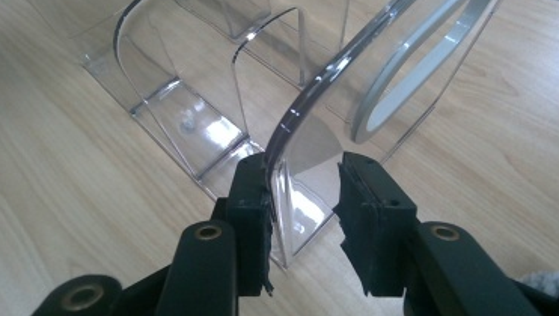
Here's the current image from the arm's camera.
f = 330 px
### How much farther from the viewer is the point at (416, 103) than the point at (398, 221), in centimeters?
15.7 cm

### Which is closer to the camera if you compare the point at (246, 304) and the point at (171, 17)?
the point at (246, 304)

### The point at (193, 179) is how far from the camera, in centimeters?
21.6 cm

